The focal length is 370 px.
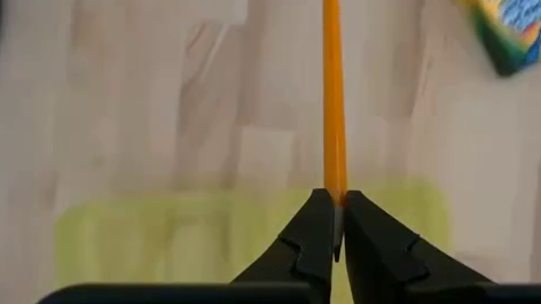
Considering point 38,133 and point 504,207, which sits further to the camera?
point 38,133

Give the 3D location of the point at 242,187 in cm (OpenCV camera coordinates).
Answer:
(-2.2, 2.8, 30.2)

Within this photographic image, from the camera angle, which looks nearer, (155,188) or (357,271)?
(357,271)

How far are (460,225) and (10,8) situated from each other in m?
0.40

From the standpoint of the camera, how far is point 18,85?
31.1cm

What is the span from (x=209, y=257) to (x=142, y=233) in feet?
0.18

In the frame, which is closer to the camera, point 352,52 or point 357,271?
point 357,271

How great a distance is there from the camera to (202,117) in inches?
11.89

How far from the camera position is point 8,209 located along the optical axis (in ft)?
1.04

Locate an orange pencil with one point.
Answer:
(331, 70)

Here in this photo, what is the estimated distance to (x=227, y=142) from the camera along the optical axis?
301mm

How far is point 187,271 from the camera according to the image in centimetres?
30.4

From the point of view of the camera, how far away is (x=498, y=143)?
0.935 feet

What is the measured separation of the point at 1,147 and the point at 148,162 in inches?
4.63

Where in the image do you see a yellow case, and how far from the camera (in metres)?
(172, 233), 0.304 metres

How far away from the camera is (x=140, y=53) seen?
0.30 metres

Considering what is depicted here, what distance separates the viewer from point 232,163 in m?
0.30

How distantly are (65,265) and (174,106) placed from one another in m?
0.15

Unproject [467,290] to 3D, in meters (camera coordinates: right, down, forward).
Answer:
(0.022, 0.016, 0.040)
